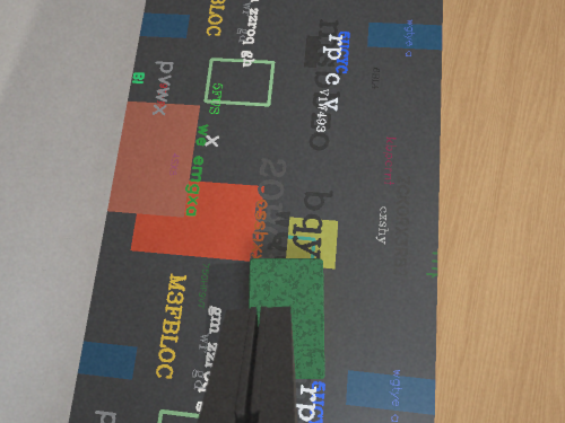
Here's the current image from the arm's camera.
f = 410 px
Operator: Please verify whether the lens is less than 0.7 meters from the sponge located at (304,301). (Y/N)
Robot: Y
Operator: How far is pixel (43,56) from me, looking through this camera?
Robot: Looks like 1.206 meters.
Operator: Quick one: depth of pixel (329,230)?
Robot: Close to 0.407 meters.
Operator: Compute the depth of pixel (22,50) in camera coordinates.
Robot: Maybe 1.216 meters.
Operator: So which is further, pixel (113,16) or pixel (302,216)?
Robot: Pixel (113,16).
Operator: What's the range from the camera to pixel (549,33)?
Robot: 0.434 meters or so.
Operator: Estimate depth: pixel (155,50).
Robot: The camera is 0.462 meters from pixel (155,50).
